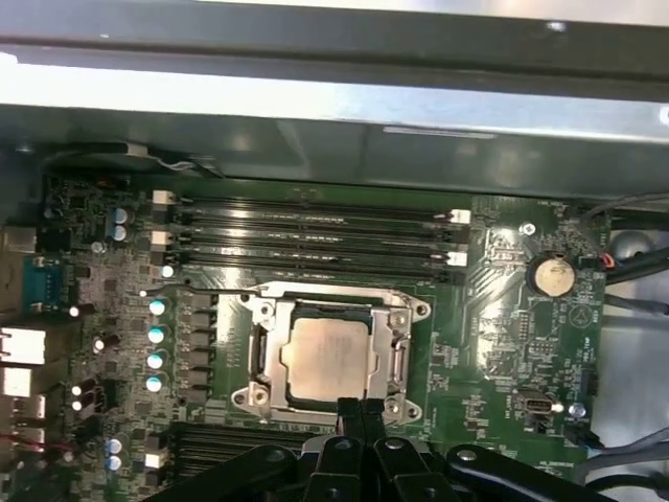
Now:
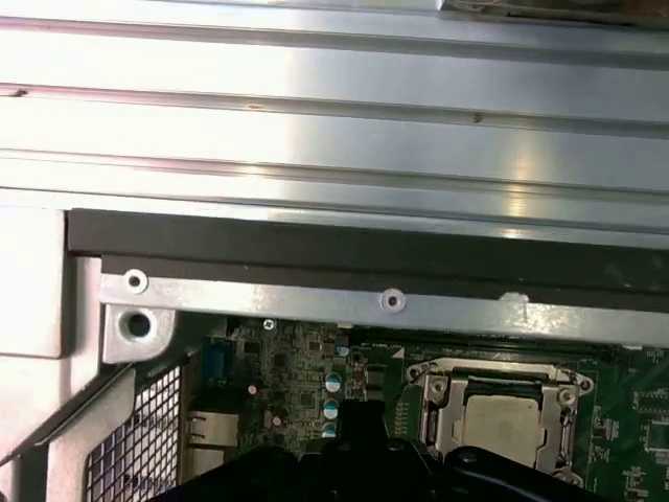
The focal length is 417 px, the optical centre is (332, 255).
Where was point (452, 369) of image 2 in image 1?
[282, 294]
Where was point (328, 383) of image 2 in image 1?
[152, 305]
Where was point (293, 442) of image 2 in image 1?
[125, 370]
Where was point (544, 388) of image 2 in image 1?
[373, 311]
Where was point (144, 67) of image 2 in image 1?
out of view
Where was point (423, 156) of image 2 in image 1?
hidden
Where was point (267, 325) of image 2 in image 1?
[96, 249]
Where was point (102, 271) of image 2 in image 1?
out of view
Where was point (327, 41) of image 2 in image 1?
out of view
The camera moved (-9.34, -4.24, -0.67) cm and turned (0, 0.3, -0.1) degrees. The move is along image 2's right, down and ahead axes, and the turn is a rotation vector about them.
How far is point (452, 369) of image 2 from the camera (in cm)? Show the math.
Same point in image 1: (282, 294)
Lens distortion: small
With the camera's turn undone = (282, 294) rotated by (0, -0.3, 0.1) degrees = (280, 294)
Parallax in x = 280 - 452 = -172 px
Pixels from centre = 280 - 332 = -52 px
Depth = (focal length * move right - pixels from centre * move ahead) / parallax = (417 * (-9.34) - (-52) * (-0.67)) / (-172) = (-3894.78 - 34.84) / (-172) = -3929.62 / (-172) = 22.8 cm
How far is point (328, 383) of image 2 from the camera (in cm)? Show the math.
Same point in image 1: (152, 305)
Lens distortion: small
With the camera's turn undone = (152, 305) rotated by (0, -0.3, 0.1) degrees = (149, 305)
Parallax in x = 149 - 328 = -179 px
Pixels from centre = 149 - 332 = -183 px
Depth = (focal length * move right - pixels from centre * move ahead) / parallax = (417 * (-9.34) - (-183) * (-0.67)) / (-179) = (-3894.78 - 122.61) / (-179) = -4017.39 / (-179) = 22.4 cm
